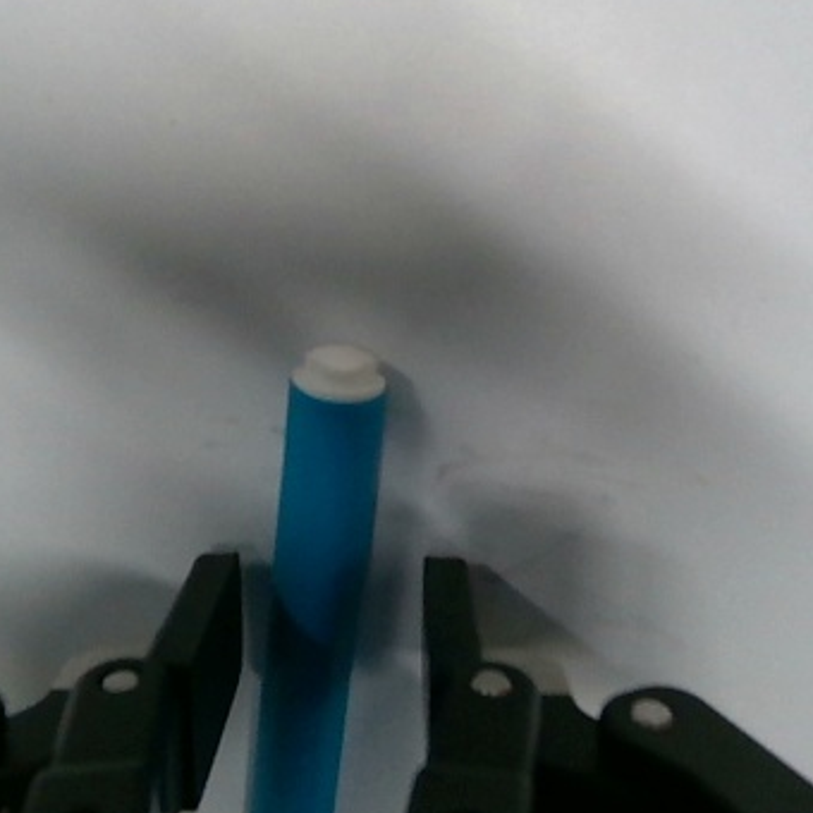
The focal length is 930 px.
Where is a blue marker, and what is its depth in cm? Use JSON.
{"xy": [335, 407], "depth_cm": 14.5}
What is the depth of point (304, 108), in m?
0.15
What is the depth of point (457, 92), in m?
0.15
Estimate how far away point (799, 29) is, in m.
0.15
